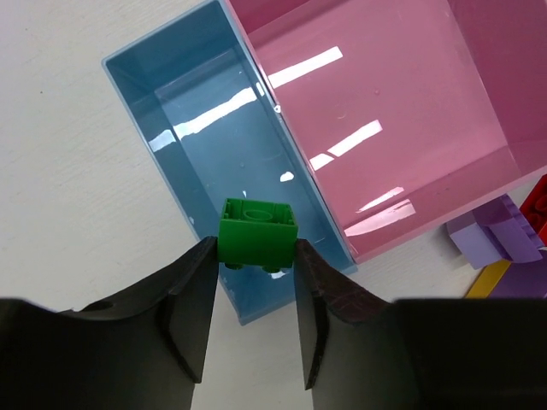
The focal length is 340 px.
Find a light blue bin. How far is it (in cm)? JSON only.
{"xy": [189, 83], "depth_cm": 24.6}
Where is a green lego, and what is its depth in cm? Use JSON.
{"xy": [259, 231], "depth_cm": 13.6}
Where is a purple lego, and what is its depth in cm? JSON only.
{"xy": [525, 279], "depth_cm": 21.7}
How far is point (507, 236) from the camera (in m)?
0.204
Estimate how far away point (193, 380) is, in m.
0.113
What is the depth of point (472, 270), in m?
0.260
